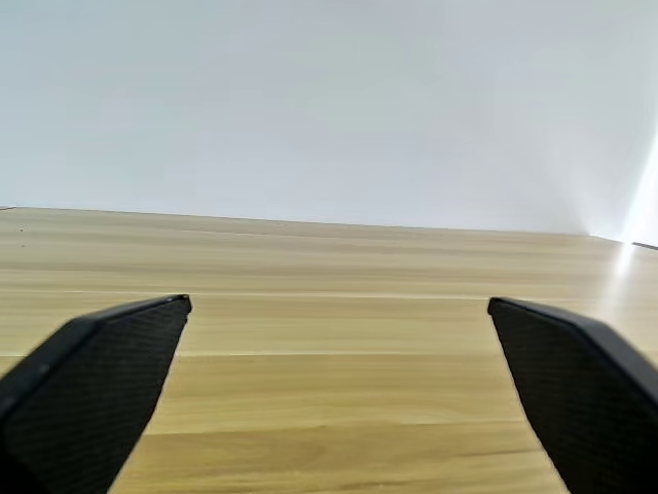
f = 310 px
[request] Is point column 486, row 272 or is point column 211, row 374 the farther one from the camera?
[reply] Point column 486, row 272
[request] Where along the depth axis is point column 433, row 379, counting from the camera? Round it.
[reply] 23 cm
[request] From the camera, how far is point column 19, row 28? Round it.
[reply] 49 cm
